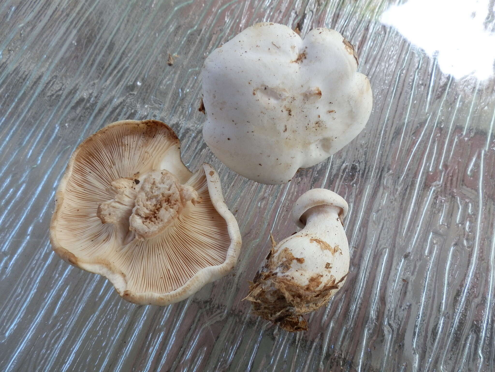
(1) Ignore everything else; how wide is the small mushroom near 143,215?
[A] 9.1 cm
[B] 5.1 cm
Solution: A
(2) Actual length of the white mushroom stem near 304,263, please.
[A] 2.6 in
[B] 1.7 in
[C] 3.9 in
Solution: A
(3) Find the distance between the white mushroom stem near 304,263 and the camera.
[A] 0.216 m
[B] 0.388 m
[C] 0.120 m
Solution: A
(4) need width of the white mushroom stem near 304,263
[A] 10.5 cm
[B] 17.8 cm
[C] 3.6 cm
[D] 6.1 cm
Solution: C
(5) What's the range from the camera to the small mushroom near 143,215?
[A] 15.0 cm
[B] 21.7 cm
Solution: B
